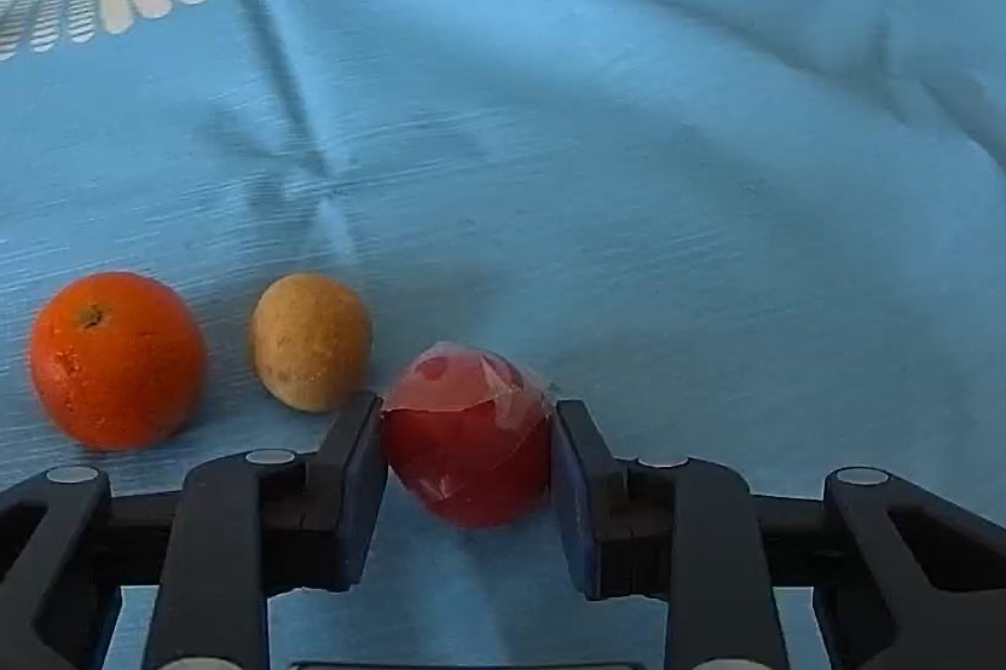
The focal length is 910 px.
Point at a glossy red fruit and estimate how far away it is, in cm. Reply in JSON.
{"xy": [466, 425], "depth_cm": 12.7}
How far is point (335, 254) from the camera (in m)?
0.209
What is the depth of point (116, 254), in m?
0.209
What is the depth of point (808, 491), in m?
0.158
